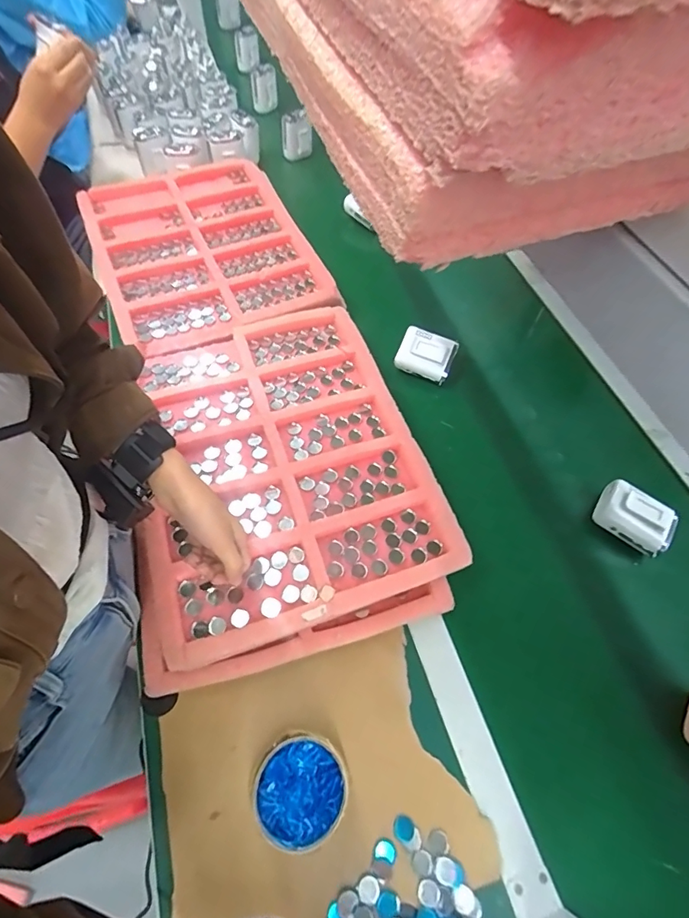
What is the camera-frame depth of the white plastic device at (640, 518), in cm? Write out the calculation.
Edge pixels: (598, 496), (672, 540)
Physical size across the line of sight ≈ 10.8 cm
Size in pixels = √((672 − 598)² + (540 − 496)²) = 86 px
Focal length ≈ 450 px
Distance = focal length × physical size / size in pixels = 450 × 10.8 / 86 = 56.5 cm
